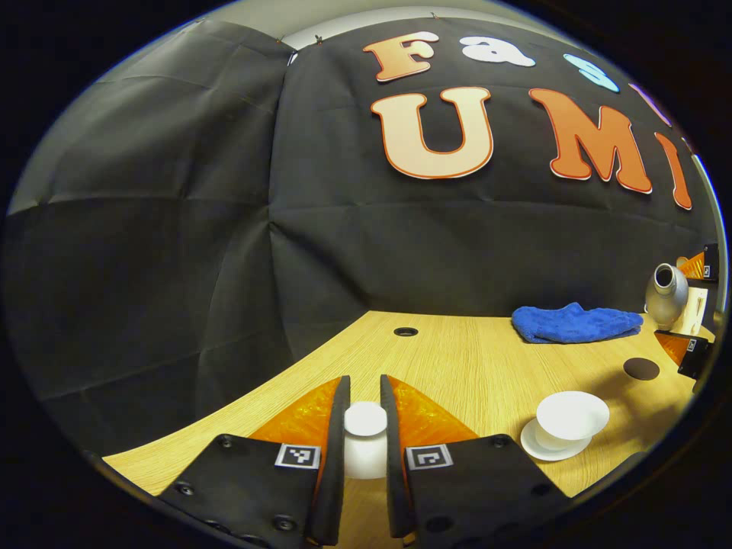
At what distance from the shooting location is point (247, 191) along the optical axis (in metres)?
0.550

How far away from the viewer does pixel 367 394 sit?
11.90 inches

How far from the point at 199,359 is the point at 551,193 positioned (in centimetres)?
92.1

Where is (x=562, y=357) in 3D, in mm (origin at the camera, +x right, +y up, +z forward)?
(367, -172, 318)

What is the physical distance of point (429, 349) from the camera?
0.447 m

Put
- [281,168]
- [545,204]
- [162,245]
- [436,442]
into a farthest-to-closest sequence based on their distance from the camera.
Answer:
[281,168]
[545,204]
[162,245]
[436,442]

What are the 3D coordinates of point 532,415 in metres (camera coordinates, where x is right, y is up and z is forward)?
(0.209, -0.196, 0.200)

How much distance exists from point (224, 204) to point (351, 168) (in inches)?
13.64

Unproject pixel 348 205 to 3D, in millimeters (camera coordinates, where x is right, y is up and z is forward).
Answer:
(-45, 210, 629)

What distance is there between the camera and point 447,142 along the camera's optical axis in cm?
50.2

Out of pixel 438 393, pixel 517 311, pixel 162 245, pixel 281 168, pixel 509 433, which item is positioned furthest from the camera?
pixel 281 168

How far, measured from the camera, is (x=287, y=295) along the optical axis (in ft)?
2.316

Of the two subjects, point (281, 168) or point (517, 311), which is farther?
point (281, 168)

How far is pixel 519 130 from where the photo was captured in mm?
404

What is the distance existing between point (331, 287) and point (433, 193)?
0.407 metres

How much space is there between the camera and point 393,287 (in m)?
0.663

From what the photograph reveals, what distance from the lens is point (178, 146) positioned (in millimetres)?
327

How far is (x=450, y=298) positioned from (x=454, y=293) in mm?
18

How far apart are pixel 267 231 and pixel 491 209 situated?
0.595m

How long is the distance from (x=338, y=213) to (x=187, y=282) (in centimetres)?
42.7

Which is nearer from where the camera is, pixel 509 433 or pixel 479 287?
pixel 509 433

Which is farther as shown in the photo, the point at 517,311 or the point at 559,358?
the point at 517,311

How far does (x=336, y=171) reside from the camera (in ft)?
2.019
